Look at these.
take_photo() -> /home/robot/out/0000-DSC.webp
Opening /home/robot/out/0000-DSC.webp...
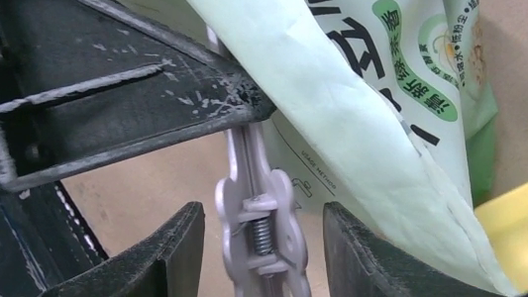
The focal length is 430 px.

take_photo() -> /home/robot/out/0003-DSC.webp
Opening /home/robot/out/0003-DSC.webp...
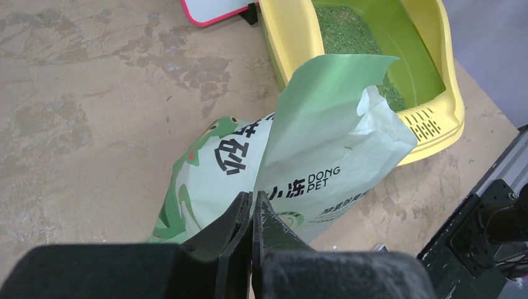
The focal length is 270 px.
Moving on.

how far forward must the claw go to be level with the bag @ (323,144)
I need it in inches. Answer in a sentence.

The forward offset of the bag @ (323,144) from the gripper's fingertips along the approach axis is 1.4 inches.

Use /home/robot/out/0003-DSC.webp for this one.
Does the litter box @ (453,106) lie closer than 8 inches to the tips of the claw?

No.

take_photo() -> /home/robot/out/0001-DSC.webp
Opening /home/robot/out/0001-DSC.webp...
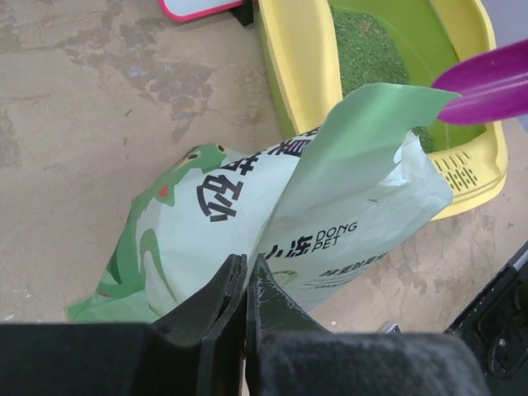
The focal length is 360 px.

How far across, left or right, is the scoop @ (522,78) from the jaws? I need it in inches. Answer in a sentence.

To be in line with the scoop @ (522,78), the fingertips should slide 8.5 inches to the right.

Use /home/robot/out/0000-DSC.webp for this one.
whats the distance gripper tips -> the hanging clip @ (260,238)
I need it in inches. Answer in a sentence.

From the fingertips, the distance to the hanging clip @ (260,238) comes to 0.5 inches.

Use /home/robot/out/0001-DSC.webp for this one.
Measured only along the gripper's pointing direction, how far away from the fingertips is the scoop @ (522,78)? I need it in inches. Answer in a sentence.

Ignoring sideways offset, the scoop @ (522,78) is ahead of the fingertips along the approach axis by 7.2 inches.

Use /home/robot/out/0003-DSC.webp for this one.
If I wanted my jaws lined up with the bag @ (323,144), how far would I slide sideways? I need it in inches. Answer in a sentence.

Relative to the jaws, the side-to-side position of the bag @ (323,144) is 1.7 inches to the right.

